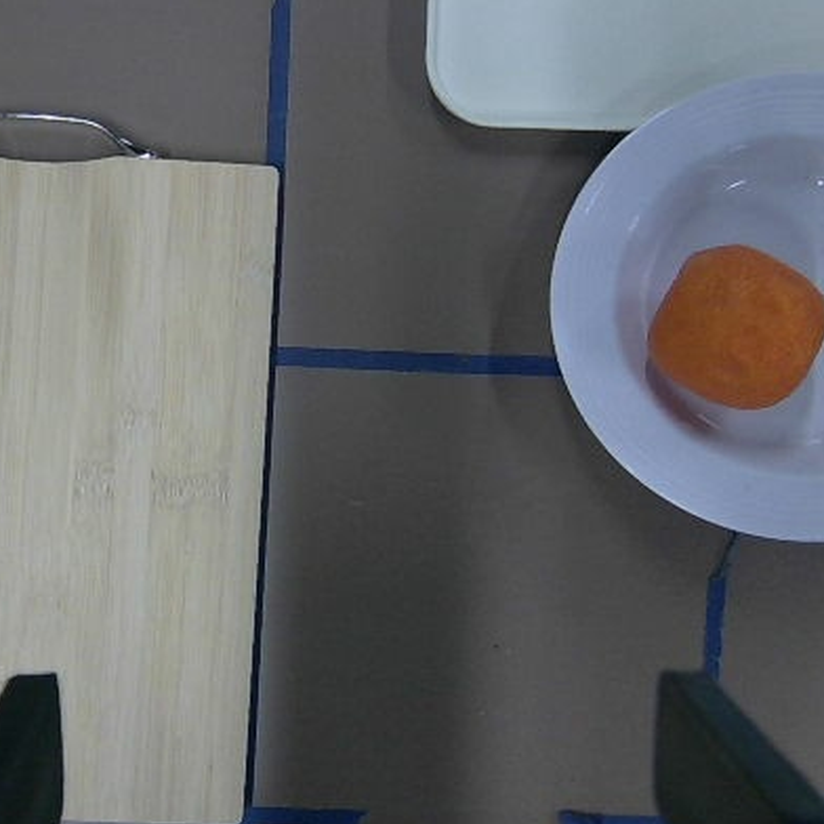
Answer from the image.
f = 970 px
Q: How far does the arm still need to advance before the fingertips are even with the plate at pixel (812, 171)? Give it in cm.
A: 33.2 cm
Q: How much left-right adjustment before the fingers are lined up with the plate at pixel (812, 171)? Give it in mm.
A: Right 248 mm
